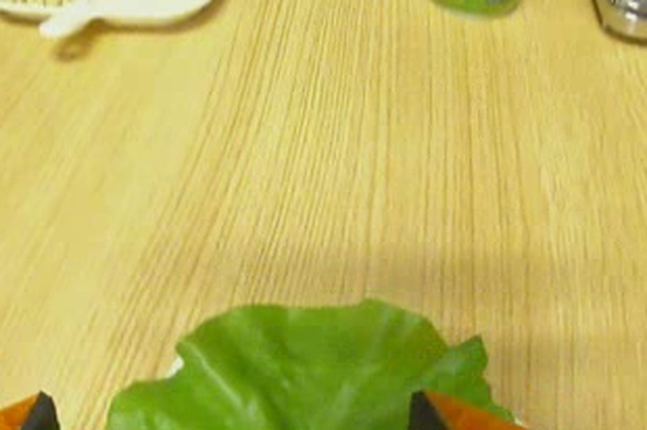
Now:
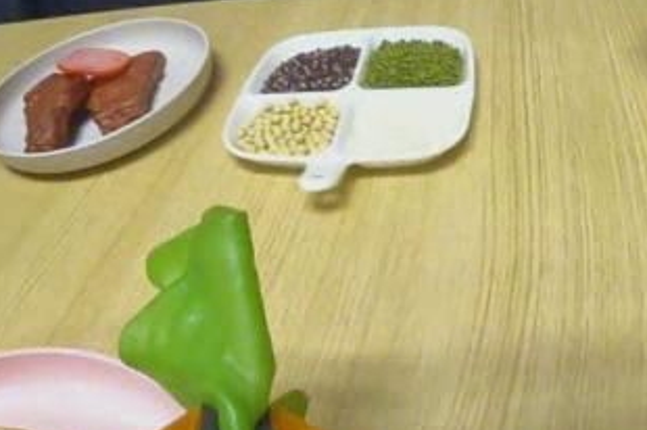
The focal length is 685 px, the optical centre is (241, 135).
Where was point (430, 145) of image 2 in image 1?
[178, 6]
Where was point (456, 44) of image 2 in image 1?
out of view
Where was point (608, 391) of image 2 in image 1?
[304, 250]
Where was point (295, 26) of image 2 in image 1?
out of view
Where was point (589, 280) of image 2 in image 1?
[303, 145]
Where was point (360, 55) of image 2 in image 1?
out of view
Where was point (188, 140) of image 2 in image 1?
out of view
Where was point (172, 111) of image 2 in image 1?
out of view
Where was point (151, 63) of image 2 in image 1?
out of view
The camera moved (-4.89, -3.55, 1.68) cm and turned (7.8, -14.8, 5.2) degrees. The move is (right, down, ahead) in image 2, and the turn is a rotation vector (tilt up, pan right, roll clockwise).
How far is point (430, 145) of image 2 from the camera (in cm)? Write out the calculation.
Match in image 1: (178, 6)
Lens distortion: too large to triangulate
Depth by eye ≈ 38.0 cm
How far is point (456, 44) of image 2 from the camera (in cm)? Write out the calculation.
Match in image 1: out of view, so can't triangulate
Depth by eye ≈ 46.4 cm
